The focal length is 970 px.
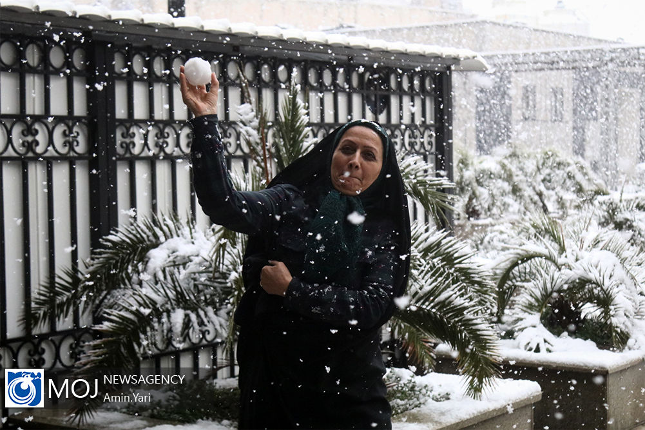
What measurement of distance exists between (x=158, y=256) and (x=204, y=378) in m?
0.83

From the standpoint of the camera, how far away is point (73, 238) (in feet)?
19.5

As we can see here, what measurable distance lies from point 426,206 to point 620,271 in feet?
6.18

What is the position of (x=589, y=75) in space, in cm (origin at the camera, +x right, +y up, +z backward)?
(950, 497, -3462)

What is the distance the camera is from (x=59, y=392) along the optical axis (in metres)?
5.80

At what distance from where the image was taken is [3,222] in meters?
5.63

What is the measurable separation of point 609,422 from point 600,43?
34.3 m

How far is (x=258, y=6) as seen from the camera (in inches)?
1804

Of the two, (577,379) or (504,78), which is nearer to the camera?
(577,379)

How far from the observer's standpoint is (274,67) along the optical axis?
7.14m

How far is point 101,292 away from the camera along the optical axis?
224 inches

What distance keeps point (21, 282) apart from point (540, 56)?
19.6 meters

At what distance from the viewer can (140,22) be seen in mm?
5852

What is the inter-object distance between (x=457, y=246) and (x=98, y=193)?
2.23m

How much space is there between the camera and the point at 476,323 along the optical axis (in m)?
5.46

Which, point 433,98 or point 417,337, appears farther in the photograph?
point 433,98

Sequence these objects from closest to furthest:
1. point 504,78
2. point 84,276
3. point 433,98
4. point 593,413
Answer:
point 84,276
point 593,413
point 433,98
point 504,78

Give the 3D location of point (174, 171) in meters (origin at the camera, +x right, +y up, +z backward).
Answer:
(-0.99, 0.29, -6.51)

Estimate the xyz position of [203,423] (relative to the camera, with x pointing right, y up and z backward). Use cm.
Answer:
(-64, -113, -526)

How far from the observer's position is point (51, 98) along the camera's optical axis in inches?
229

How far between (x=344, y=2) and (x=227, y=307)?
1672 inches

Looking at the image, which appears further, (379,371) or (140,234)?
(140,234)

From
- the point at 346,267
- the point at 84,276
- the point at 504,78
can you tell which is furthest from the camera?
the point at 504,78
